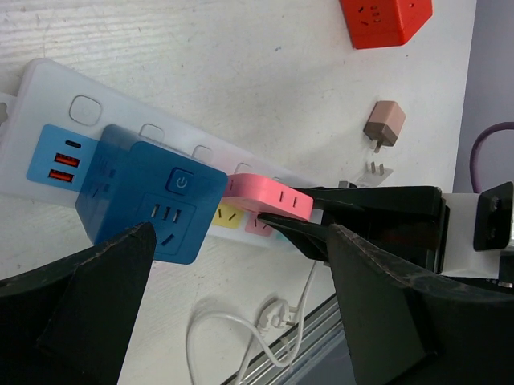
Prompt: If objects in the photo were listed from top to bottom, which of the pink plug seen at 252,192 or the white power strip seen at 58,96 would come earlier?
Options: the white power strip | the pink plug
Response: the white power strip

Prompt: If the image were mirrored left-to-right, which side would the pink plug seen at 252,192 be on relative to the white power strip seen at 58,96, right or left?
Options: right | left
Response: left

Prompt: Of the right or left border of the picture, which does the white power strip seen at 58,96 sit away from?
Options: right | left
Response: right

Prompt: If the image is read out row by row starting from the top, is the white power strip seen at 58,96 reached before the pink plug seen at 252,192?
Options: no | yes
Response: yes

